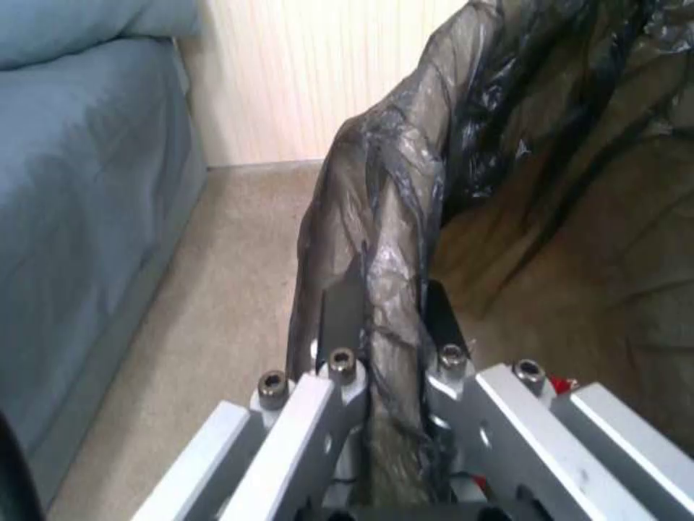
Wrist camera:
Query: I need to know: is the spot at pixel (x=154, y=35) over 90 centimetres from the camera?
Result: no
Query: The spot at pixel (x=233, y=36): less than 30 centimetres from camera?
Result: no
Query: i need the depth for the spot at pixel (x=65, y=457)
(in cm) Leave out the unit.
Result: 50
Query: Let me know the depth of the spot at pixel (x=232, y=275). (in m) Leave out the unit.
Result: 0.72
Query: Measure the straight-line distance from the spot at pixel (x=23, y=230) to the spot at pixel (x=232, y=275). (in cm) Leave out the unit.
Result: 35
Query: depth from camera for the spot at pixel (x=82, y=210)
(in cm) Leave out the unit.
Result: 48
